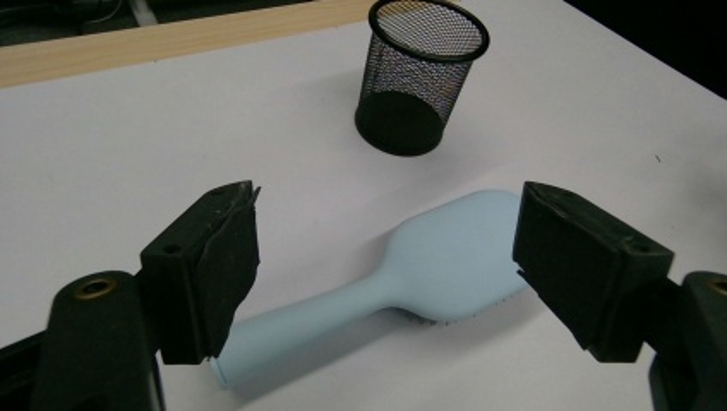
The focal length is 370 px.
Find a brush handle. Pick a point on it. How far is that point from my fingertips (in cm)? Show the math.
Where the fingertips would meet: pixel (397, 226), depth ≈ 11.2 cm
Brush handle: pixel (266, 336), depth ≈ 18.9 cm
Forward = object depth − fingertip depth = 18.9 − 11.2 = 7.7 cm
Right of the fingertips ≈ -5.9 cm
Down from the fingertips ≈ 6.1 cm
Distance = √(forward² + right² + down²) = √(7.7² + (-5.9)² + 6.1²) = 11.5 cm
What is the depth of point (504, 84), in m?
0.416
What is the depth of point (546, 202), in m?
0.089
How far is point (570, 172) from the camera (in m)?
0.346
